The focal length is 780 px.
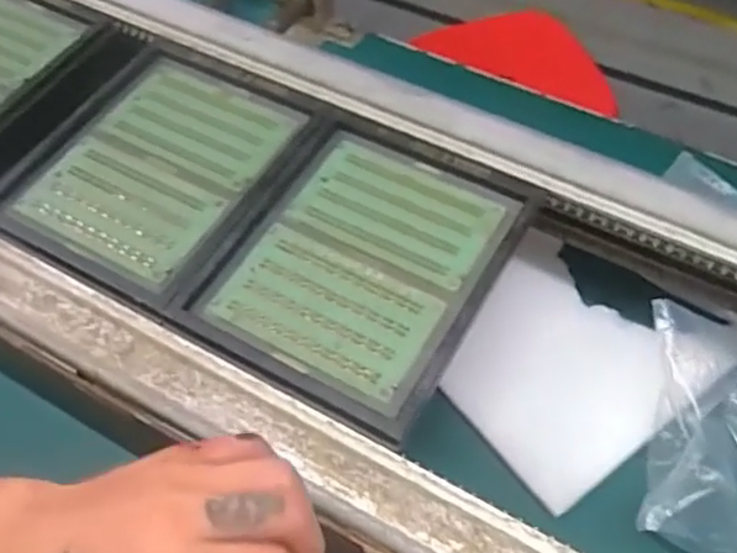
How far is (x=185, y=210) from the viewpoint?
0.566 metres

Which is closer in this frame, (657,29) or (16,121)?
(16,121)

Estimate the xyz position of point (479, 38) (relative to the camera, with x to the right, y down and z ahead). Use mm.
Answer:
(161, -346, 1131)

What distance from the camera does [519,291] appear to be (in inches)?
24.99

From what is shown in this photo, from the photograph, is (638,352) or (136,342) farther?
(638,352)

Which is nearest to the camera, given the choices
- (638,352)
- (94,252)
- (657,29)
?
(94,252)

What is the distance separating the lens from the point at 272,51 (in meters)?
0.634

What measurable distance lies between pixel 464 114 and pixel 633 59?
123.8cm

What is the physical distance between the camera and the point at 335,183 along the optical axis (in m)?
0.578

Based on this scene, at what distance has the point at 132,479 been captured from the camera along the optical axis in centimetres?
34.1

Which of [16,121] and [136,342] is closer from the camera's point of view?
[136,342]

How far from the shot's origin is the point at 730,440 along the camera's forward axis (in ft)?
1.817

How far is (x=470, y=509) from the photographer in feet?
1.424

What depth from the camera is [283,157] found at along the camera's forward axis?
587 mm

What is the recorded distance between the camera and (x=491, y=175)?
57.7cm

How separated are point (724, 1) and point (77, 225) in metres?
1.582

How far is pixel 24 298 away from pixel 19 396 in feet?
0.270

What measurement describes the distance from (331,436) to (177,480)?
0.142m

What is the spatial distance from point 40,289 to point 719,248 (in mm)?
458

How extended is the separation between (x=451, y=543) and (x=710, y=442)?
0.234 m

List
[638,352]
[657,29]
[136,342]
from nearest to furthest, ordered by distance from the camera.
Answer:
[136,342] < [638,352] < [657,29]

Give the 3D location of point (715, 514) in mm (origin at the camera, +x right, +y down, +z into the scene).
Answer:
(233, 159, 524)

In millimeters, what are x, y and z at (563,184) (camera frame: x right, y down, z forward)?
(141, -67, 564)
